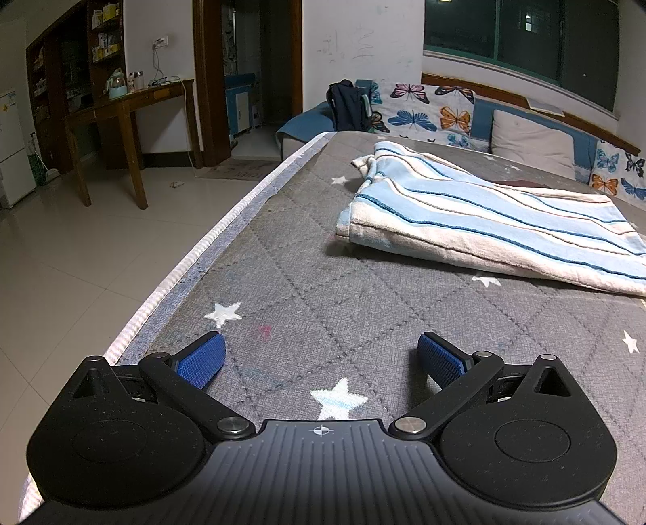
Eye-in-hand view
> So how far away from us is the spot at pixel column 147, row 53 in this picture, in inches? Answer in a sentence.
Along the camera's viewing axis, the spot at pixel column 147, row 53 is 71.4in out.
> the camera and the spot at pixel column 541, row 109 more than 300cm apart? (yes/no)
no
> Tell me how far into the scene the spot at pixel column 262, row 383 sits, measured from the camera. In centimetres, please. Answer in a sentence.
The depth of the spot at pixel column 262, row 383 is 14.3cm.
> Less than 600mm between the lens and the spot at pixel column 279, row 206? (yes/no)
yes
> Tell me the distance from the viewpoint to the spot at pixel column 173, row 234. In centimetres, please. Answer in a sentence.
From where the picture was taken, the spot at pixel column 173, row 234 is about 159.3cm away.
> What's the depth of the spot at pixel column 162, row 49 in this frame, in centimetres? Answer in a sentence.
The distance between the lens and the spot at pixel column 162, row 49 is 177.9cm.
